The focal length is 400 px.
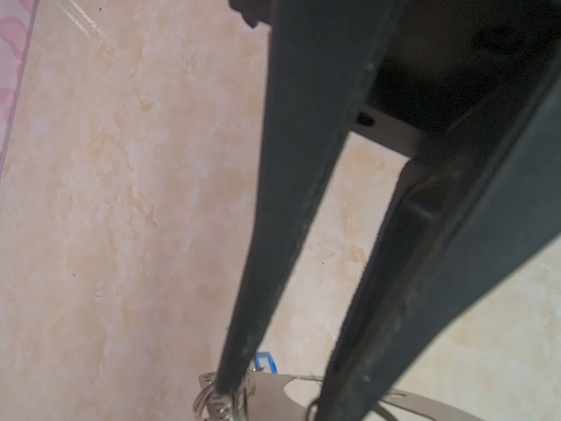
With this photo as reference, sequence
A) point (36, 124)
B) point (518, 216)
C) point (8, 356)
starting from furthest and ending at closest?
point (36, 124) → point (8, 356) → point (518, 216)

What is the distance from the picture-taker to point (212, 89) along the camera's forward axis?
1.537 feet

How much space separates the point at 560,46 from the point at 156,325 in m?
0.395

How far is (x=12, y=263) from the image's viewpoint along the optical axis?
0.484 meters

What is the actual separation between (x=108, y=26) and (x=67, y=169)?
0.200 metres

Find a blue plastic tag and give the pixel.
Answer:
[264,360]

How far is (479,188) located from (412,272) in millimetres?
17

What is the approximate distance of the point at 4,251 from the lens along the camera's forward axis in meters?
0.496

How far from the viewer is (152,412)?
0.368 metres

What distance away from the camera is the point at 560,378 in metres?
0.294

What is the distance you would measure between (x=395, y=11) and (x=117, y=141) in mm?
482

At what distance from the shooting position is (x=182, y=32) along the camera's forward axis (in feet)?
1.678

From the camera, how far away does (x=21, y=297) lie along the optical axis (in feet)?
1.523

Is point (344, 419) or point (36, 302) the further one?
point (36, 302)

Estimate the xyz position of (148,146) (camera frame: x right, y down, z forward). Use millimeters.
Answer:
(-160, -70, 473)

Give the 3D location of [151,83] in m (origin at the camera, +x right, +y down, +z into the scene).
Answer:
(-0.163, -0.146, 0.502)

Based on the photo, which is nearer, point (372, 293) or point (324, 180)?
point (324, 180)

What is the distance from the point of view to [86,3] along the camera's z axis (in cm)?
59.3
